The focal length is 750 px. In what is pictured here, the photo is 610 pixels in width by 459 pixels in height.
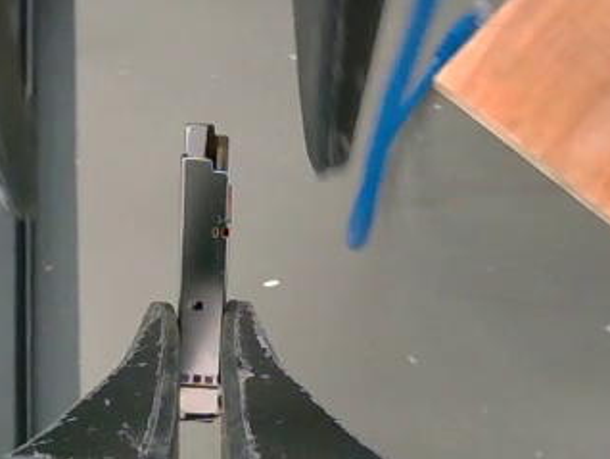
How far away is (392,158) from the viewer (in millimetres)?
449

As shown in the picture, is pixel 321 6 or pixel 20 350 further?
pixel 20 350

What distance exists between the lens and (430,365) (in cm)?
42.2

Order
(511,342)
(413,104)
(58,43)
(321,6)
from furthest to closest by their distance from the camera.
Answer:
(58,43) > (413,104) > (511,342) > (321,6)

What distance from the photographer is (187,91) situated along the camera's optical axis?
471 millimetres

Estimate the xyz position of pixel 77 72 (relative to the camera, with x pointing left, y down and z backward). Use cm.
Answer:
(15.0, -10.4, -48.2)

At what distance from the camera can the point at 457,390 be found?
16.47 inches

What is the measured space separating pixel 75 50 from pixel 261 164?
152 millimetres

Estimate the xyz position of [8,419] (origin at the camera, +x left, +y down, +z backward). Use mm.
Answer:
(177, 113, -433)

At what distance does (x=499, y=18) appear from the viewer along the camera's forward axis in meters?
0.451

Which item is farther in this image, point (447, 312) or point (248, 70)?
point (248, 70)

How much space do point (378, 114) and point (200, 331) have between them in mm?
339

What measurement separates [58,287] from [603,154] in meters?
0.325

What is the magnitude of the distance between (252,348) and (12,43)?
66 mm

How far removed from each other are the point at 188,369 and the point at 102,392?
16 millimetres

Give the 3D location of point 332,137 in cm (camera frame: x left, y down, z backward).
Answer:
(-0.4, -1.6, -12.8)

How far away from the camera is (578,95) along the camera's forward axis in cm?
43.8

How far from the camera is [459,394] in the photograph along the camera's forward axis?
0.418m

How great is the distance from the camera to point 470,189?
0.440 m

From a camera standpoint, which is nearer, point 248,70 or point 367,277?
point 367,277

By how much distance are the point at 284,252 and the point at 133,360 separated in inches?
13.07

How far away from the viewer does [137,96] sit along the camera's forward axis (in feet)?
1.555

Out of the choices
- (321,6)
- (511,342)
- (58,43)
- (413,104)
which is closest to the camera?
(321,6)
